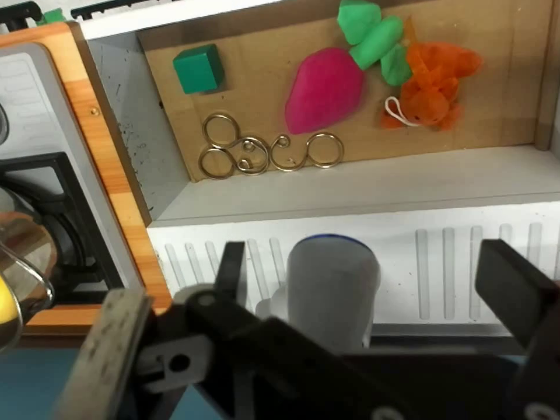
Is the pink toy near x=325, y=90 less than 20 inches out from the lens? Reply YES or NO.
YES
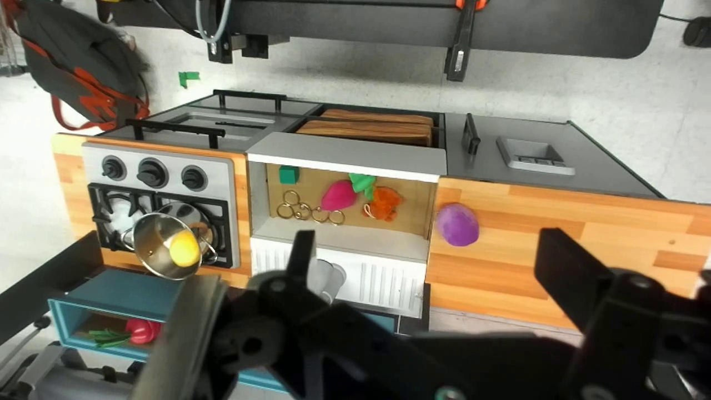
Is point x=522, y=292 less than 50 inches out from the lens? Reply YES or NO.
YES
